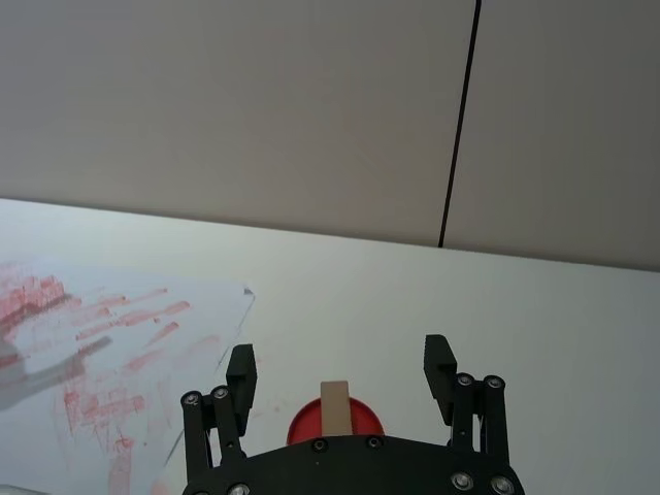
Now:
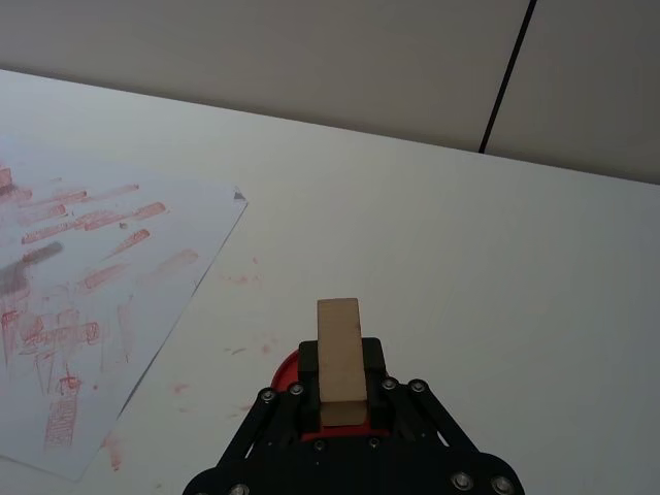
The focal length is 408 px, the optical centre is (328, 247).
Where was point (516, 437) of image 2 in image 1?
hidden
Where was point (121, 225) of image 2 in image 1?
[155, 320]
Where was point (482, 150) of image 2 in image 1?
[440, 244]
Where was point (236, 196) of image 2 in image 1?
[245, 291]
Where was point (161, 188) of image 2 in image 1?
[185, 289]
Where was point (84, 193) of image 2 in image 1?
[123, 298]
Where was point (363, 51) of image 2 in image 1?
[338, 178]
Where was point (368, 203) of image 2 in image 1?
[351, 290]
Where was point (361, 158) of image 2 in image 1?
[343, 256]
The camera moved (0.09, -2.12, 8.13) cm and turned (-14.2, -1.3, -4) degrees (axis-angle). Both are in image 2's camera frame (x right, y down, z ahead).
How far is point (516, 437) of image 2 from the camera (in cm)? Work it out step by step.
Same point in image 1: hidden, so can't triangulate
Estimated depth ≈ 20.3 cm
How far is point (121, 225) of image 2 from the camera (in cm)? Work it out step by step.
Same point in image 1: (155, 320)
Lens distortion: small
With the camera's turn undone = (155, 320) rotated by (14.2, 1.3, 4) degrees = (166, 206)
Disparity in x = 166 - 121 = 45 px
Pixels from centre = 166 - 328 = -162 px
Depth = (focal length * move right - pixels from centre * move ahead) / disparity = (408 * 0.09 - (-162) * 8.13) / 45 = (36.72 - (-1317.06)) / 45 = 1353.78 / 45 = 30.1 cm
